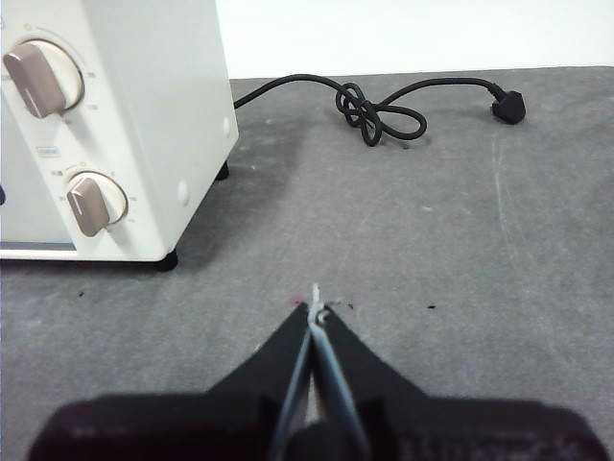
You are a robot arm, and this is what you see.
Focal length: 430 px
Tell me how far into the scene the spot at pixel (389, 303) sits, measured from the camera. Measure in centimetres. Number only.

29.4

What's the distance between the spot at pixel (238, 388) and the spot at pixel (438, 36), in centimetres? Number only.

71.3

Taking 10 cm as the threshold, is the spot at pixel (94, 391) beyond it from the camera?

Yes.

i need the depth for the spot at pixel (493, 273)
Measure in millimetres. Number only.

313

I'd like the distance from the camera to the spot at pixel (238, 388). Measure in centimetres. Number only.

7.9

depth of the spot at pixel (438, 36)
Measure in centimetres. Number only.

67.8

